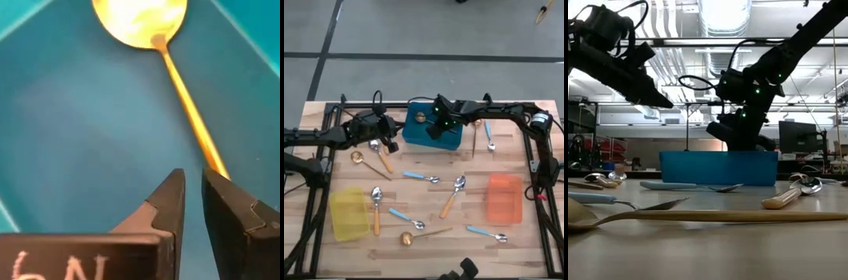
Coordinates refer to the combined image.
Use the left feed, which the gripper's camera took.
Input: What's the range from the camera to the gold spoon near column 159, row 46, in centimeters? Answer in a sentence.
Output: From the lens, the gold spoon near column 159, row 46 is about 14.5 cm away.
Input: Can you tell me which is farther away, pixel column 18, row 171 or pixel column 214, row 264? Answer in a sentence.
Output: Comparing pixel column 214, row 264 and pixel column 18, row 171, the more distant object is pixel column 18, row 171.
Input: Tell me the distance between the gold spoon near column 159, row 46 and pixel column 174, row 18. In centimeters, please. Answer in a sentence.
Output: The gold spoon near column 159, row 46 and pixel column 174, row 18 are 1.9 cm apart.
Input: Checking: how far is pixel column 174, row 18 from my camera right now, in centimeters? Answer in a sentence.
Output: The image puts pixel column 174, row 18 at a depth of 14.3 cm.
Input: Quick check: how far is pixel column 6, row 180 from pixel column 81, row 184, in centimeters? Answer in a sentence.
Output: Measured in 3D, the distance from pixel column 6, row 180 to pixel column 81, row 184 is 4.6 cm.
